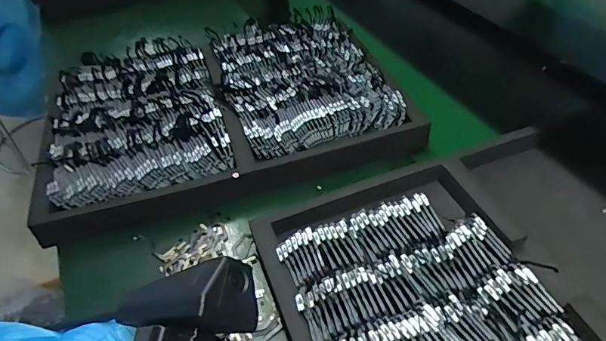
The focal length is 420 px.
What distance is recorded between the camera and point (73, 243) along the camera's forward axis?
0.433 m

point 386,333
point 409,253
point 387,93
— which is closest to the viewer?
point 386,333

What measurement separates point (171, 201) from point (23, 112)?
3.422ft

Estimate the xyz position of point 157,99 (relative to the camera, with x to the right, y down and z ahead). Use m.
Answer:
(-0.183, -0.090, 0.536)

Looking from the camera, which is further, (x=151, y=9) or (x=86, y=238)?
(x=151, y=9)

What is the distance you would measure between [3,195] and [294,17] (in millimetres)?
1265

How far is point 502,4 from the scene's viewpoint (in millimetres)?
1096

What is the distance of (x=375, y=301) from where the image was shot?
0.335 meters

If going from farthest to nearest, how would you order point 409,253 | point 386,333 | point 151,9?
point 151,9
point 409,253
point 386,333

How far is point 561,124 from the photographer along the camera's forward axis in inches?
19.30

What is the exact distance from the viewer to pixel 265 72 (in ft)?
1.879

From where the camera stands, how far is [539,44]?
1.132 metres

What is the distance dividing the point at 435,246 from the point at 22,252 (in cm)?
143.1

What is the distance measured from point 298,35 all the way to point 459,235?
15.66 inches

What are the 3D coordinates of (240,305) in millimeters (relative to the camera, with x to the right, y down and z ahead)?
(-28, 61, 191)

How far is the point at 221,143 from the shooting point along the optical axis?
471 millimetres

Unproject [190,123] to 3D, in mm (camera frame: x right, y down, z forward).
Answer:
(-130, -55, 493)

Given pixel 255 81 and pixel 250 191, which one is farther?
pixel 255 81

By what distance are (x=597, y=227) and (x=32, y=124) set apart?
1.698 m

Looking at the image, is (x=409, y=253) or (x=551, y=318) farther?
(x=409, y=253)

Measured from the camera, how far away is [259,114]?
51.1 cm

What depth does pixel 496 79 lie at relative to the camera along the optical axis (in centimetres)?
124.6

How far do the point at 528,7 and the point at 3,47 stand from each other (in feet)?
4.329
